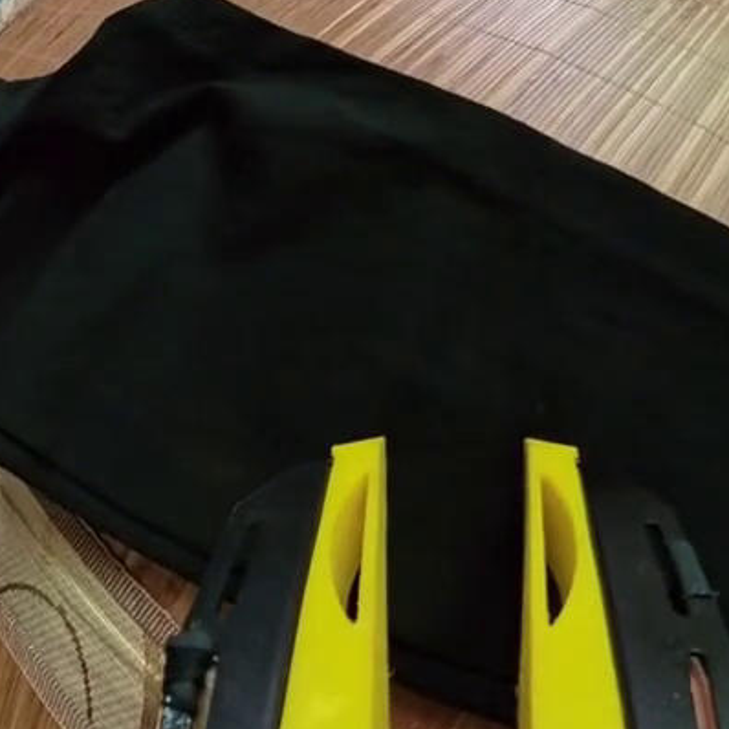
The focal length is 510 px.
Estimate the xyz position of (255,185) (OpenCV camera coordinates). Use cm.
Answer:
(-5.1, -8.3, 23.3)

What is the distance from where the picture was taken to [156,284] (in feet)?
0.752

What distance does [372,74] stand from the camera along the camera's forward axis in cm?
25.4

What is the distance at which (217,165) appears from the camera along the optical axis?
0.246m

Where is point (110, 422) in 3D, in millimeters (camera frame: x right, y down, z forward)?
(-111, 21, 210)

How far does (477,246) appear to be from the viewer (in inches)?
7.90

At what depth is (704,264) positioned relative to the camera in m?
0.179

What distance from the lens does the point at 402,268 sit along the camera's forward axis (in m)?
0.204

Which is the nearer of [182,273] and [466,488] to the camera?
[466,488]

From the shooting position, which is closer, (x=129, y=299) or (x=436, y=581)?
(x=436, y=581)

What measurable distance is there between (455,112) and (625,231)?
0.319 feet

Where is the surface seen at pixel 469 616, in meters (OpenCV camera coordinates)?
(0.034, 0.083, 0.152)

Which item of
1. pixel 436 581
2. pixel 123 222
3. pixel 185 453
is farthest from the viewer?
pixel 123 222

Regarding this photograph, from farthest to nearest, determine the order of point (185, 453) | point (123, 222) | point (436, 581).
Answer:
point (123, 222) → point (185, 453) → point (436, 581)

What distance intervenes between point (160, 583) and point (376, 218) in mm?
175

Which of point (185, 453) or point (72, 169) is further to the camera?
point (72, 169)

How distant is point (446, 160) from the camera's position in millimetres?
218

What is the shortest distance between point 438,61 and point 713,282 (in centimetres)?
18.8

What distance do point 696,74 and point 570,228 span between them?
0.492ft

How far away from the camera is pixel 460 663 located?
0.147 m

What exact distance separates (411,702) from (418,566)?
0.051m

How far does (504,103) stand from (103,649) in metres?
0.316

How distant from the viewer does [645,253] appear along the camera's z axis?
0.609 ft
